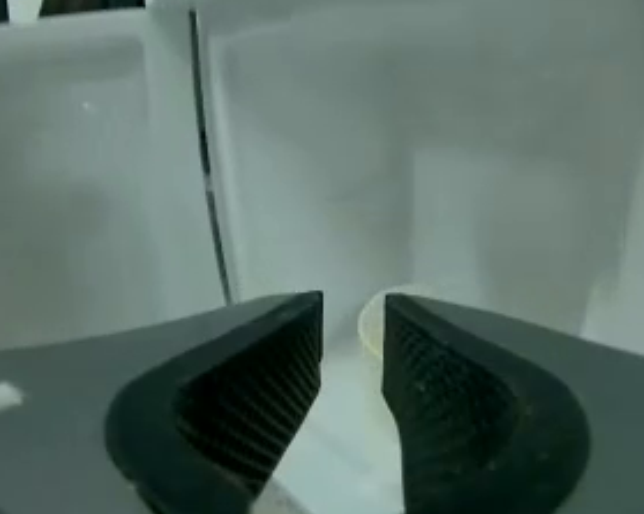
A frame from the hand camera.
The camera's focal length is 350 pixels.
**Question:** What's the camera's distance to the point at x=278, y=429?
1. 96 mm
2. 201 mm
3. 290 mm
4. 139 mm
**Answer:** 1. 96 mm

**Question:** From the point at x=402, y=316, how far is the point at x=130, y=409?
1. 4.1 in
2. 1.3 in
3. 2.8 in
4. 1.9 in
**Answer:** 3. 2.8 in

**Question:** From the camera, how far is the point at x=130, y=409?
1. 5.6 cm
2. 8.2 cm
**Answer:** 1. 5.6 cm

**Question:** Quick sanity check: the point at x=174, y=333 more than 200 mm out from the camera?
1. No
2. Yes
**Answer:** 1. No

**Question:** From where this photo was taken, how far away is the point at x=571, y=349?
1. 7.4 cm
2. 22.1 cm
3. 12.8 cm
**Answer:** 1. 7.4 cm

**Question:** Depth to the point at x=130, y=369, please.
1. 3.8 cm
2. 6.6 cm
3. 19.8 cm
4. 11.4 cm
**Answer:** 2. 6.6 cm

